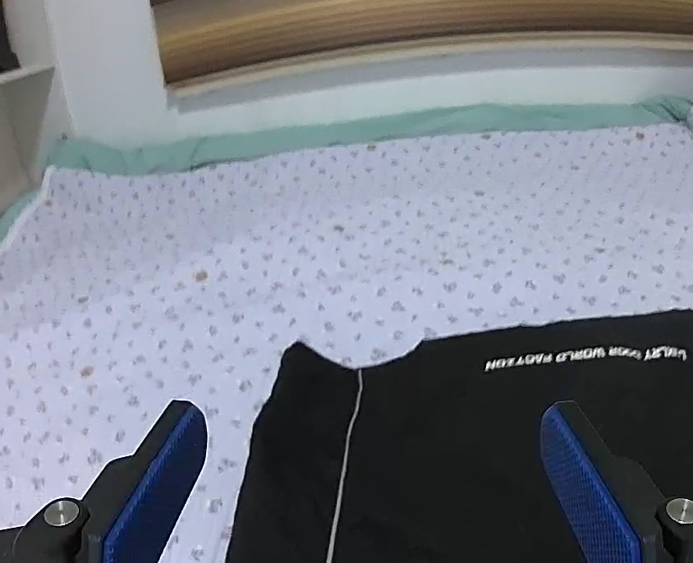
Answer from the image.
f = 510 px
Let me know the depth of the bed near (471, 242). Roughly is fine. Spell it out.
seventy-two centimetres
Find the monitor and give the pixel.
not in this picture
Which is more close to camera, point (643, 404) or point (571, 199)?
point (643, 404)
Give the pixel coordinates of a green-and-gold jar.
not visible
